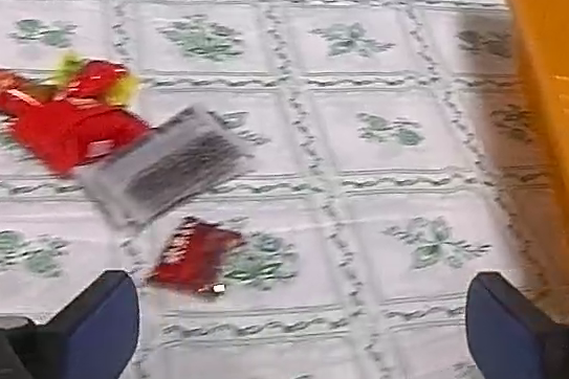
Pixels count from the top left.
Q1. Does moving the small red packet at (197,253) to the image centre require increasing its x-coordinate?
A1. Yes

Q2. Which is nearer to bumping into the top border of the picture: the grey packet at (169,173) or the small red packet at (197,253)?
A2. The grey packet

